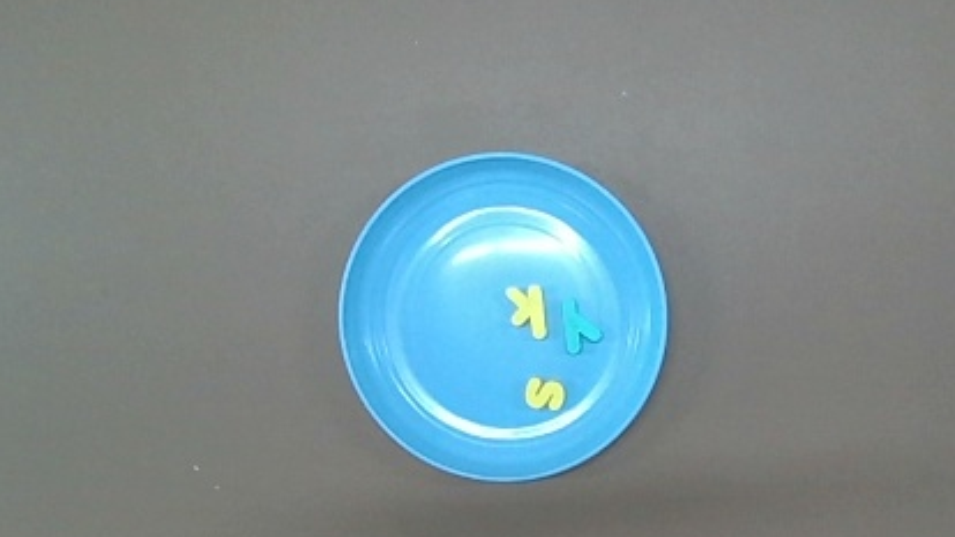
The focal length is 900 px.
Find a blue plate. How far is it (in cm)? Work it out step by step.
Position in the image: (504, 286)
Opposite edges: (340, 318), (665, 318)
Size in the image = 665 - 340 = 325 px
Physical size: about 19.7 cm
Depth = focal length * physical size / size in the image = 900 * 19.7 / 325 = 54.6 cm
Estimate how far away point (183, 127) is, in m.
0.556
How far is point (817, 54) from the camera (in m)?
0.545
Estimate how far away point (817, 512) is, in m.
0.563
